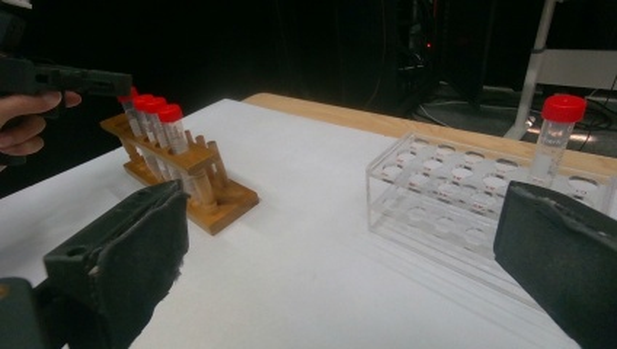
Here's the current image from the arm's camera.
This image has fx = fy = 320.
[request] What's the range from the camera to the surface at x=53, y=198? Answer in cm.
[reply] Approximately 44.9 cm.
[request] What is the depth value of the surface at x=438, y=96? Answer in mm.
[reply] Approximately 2030 mm.
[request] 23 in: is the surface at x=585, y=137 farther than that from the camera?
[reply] Yep.
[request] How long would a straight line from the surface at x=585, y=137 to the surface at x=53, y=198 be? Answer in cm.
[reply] Approximately 190.1 cm.
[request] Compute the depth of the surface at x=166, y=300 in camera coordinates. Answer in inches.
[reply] Approximately 10.7 in.
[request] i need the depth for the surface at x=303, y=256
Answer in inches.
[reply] Approximately 11.5 in.
